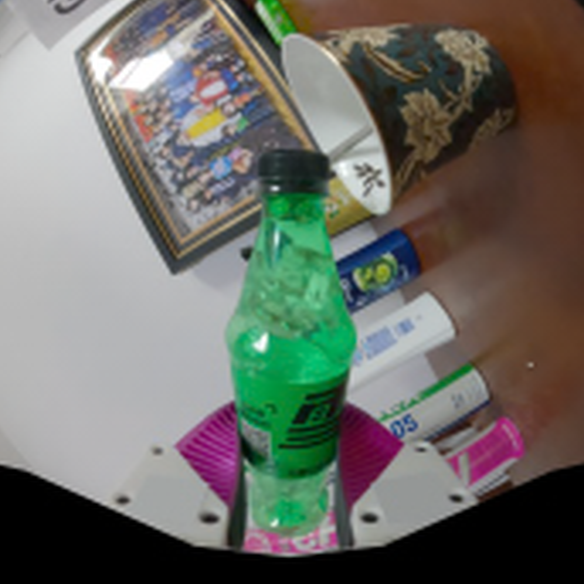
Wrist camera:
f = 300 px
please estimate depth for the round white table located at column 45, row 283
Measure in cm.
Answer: 55.7 centimeters
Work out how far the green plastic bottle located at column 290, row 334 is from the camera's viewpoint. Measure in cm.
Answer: 9.3 centimeters
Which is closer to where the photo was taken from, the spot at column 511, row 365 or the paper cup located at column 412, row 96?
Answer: The paper cup located at column 412, row 96
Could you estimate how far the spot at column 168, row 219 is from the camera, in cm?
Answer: 47.6 centimeters
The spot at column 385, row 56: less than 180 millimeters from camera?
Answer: Yes
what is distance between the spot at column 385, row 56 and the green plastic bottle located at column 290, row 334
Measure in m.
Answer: 0.103 meters
